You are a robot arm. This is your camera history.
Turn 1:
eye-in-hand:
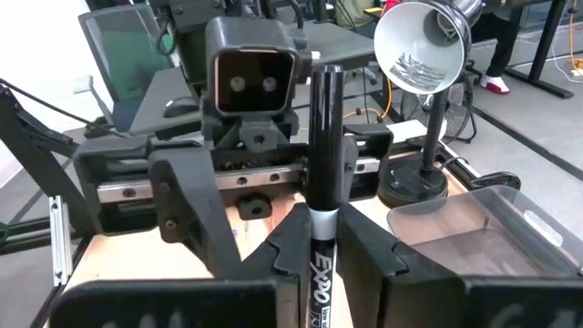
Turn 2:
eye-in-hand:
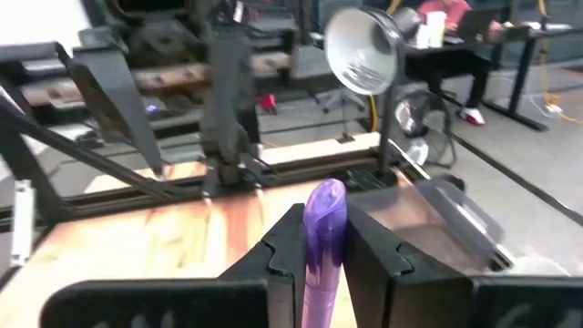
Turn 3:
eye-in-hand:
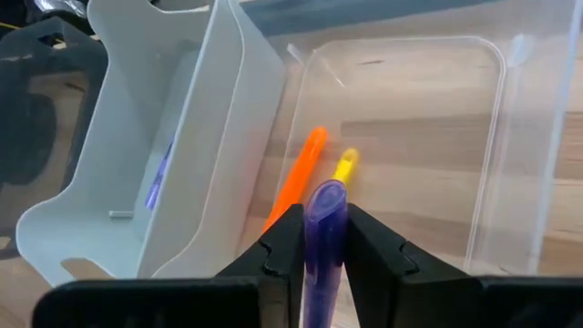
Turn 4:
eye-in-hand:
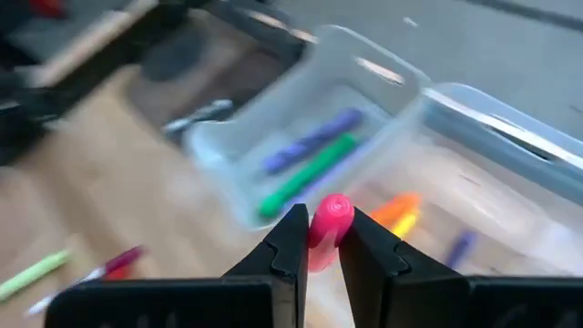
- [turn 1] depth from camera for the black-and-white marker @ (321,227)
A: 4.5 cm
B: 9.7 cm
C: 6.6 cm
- B
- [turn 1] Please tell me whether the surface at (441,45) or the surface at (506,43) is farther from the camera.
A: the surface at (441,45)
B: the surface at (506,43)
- B
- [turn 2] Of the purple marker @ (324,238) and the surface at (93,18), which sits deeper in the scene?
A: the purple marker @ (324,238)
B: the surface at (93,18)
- B
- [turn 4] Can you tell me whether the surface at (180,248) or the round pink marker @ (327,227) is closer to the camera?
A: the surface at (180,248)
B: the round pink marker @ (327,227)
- B
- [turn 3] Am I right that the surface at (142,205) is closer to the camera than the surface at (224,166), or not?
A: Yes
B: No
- B
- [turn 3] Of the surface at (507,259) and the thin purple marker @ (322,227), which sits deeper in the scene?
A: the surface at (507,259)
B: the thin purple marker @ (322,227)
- A
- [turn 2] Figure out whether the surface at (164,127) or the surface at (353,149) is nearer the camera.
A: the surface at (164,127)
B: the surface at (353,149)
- B
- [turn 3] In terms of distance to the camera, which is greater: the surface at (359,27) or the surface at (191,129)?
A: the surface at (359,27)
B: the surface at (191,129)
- A
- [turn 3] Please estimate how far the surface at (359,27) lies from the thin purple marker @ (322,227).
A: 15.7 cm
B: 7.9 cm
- A
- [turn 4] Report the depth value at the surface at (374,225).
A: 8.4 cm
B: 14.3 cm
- A
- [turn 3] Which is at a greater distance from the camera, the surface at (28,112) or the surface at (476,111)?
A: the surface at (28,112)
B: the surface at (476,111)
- A
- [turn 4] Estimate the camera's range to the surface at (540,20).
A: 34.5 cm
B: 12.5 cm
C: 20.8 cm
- A
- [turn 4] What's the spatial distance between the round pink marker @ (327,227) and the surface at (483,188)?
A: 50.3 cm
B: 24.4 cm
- B
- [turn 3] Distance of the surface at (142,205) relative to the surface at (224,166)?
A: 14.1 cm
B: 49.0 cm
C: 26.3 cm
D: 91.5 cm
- A
